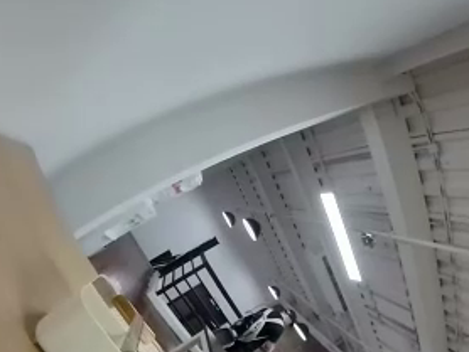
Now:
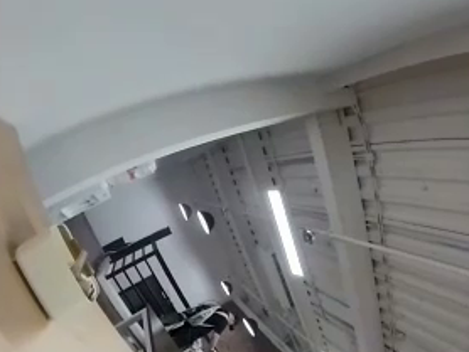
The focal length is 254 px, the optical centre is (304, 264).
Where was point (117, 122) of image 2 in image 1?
[163, 141]
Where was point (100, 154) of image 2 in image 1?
[149, 178]
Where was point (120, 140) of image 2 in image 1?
[169, 161]
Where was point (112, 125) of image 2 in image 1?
[158, 146]
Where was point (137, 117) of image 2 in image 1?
[184, 133]
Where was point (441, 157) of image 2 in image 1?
out of view
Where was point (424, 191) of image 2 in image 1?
out of view
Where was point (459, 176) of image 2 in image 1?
out of view
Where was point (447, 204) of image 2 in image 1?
out of view
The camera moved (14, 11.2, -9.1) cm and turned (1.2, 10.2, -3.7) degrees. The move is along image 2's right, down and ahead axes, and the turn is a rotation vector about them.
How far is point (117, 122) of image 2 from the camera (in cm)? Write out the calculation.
Match in image 1: (163, 141)
Lens distortion: too large to triangulate
Depth by eye ≈ 97.4 cm
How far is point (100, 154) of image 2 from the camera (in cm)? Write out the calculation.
Match in image 1: (149, 178)
Lens distortion: too large to triangulate
Depth by eye ≈ 98.5 cm
